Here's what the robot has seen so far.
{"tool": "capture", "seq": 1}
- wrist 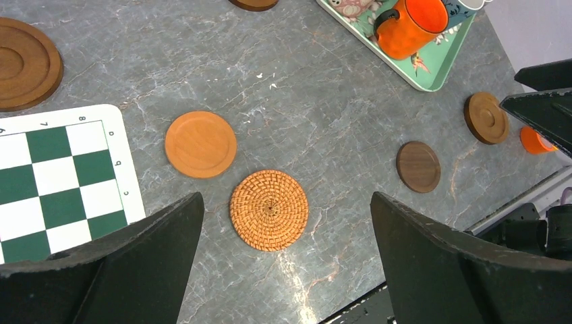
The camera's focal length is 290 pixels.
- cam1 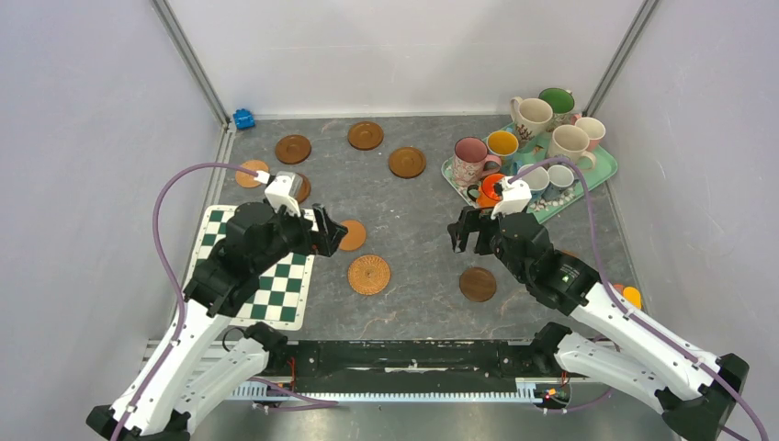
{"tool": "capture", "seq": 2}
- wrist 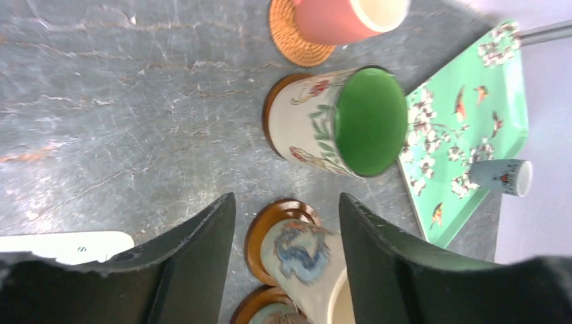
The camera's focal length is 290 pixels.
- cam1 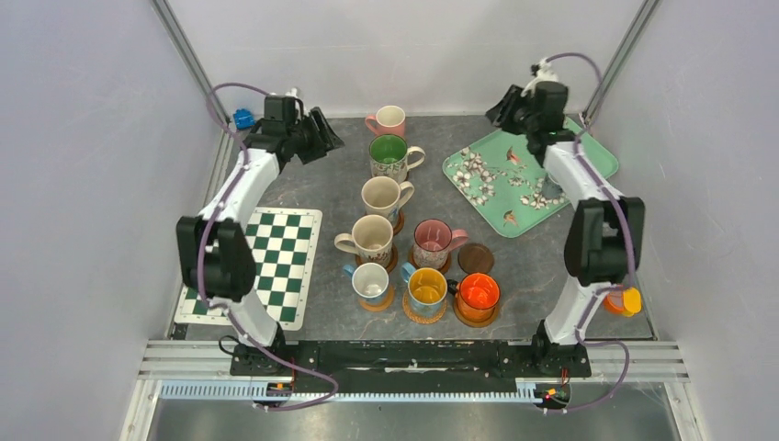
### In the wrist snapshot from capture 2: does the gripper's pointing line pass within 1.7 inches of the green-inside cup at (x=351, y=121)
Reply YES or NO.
NO.

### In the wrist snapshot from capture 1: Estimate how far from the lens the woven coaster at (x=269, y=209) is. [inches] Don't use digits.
Fifteen inches.

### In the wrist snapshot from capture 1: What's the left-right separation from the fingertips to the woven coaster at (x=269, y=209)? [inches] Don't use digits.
One inch left.

